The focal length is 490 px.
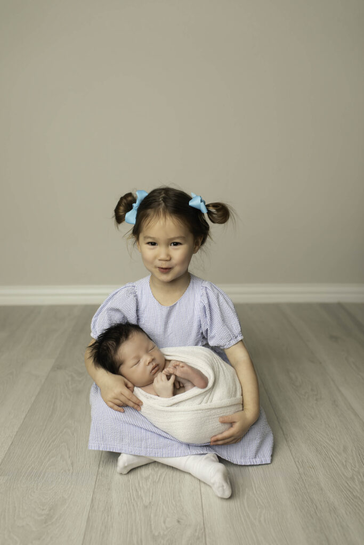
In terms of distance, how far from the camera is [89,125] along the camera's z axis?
2.35m

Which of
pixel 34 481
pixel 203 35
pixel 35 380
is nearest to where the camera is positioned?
pixel 34 481

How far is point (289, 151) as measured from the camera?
2.40m

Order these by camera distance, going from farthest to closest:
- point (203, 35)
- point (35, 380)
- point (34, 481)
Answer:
point (203, 35) → point (35, 380) → point (34, 481)

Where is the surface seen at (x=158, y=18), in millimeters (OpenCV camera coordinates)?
(-111, -1175, 2252)

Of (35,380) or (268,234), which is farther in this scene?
(268,234)

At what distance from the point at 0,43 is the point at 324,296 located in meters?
2.01

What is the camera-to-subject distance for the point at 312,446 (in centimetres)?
131

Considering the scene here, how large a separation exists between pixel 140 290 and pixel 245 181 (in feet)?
4.02

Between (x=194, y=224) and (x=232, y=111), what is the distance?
1.25 meters

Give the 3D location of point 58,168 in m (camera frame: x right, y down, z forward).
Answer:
(-0.61, -0.51, 2.40)

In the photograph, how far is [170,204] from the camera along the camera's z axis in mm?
1261

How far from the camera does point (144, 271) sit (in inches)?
99.1

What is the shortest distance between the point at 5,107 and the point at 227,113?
106 cm

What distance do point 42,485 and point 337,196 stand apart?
76.6 inches

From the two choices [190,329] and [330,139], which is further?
[330,139]

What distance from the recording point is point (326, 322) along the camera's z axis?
229 cm

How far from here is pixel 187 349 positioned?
4.29 ft

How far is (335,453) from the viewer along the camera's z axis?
128cm

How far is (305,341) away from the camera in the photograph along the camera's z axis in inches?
80.8

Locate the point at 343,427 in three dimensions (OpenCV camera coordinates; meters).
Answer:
(0.46, 0.45, 1.40)

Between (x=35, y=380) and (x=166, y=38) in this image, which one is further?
(x=166, y=38)

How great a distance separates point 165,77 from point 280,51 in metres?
0.55
